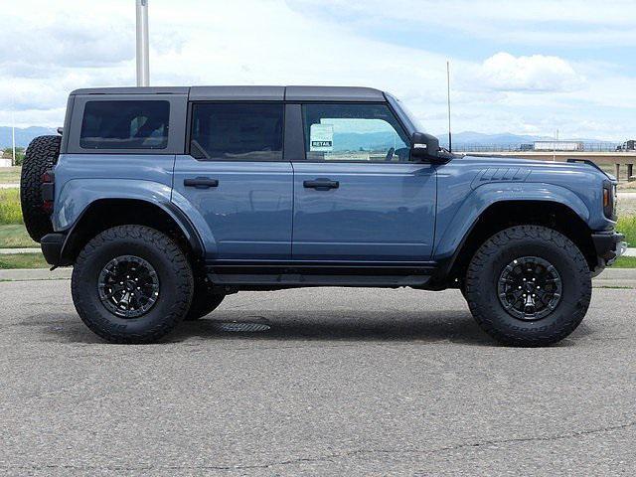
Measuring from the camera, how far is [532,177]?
8055 mm

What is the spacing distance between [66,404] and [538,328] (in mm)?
3751

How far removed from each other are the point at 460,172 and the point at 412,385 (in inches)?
81.1

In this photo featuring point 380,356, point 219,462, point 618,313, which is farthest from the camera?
point 618,313

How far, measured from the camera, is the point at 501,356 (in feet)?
25.7

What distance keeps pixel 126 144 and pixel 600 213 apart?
3.80 meters

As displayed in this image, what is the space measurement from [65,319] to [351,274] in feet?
10.6

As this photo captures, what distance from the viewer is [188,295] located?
818 cm

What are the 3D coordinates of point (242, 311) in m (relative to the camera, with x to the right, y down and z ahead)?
(-0.76, 0.74, 10.49)

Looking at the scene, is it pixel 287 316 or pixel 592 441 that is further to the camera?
pixel 287 316

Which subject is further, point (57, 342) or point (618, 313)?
point (618, 313)

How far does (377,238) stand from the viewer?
320 inches

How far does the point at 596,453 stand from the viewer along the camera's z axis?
5117mm

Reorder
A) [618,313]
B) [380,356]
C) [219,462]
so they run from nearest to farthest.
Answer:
[219,462]
[380,356]
[618,313]

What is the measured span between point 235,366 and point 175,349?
905 mm

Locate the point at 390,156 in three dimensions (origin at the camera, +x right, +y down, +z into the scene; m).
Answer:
(0.57, -0.65, 8.23)

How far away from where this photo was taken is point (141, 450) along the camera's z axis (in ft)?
17.0

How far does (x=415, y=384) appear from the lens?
676cm

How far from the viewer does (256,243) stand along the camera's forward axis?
8.18 m

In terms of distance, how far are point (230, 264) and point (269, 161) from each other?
881mm

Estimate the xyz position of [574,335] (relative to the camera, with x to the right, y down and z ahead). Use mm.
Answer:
(2193, 827, 8852)

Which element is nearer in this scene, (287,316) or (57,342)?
(57,342)

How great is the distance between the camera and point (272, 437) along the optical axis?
5.41 meters
